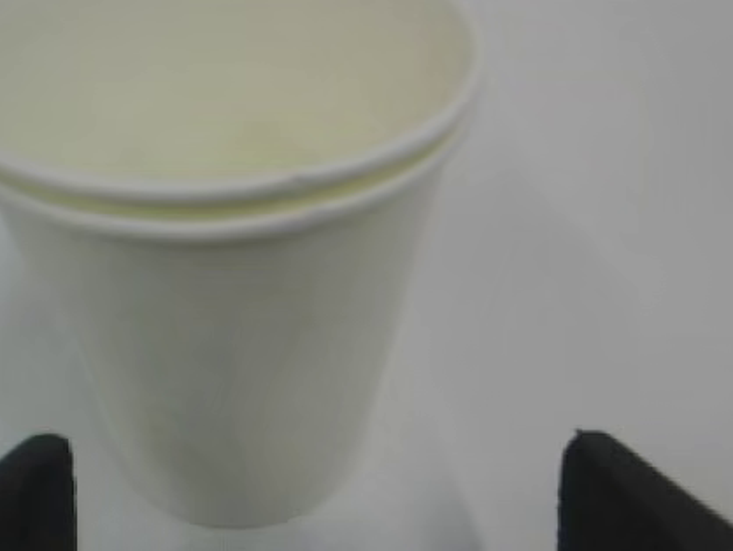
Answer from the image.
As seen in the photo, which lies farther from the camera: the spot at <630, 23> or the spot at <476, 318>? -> Looks like the spot at <630, 23>.
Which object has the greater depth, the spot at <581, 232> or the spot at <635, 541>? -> My answer is the spot at <581, 232>.
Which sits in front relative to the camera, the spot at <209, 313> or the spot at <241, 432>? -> The spot at <209, 313> is closer to the camera.
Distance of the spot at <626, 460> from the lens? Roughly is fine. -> Around 11 cm.
